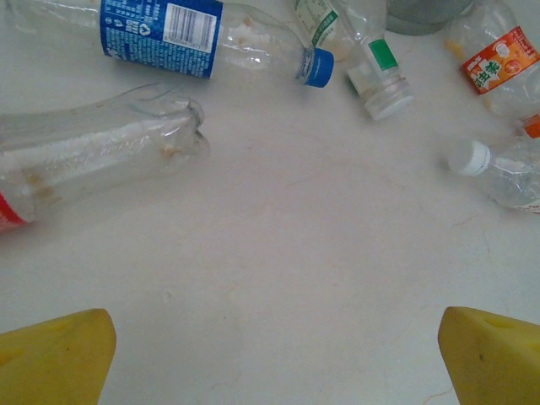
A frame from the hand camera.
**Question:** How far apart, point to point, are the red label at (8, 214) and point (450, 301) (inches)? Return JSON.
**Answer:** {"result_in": 12.8}

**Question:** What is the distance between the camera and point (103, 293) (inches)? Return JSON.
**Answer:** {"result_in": 8.4}

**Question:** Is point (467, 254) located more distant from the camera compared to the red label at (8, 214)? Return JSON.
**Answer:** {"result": true}

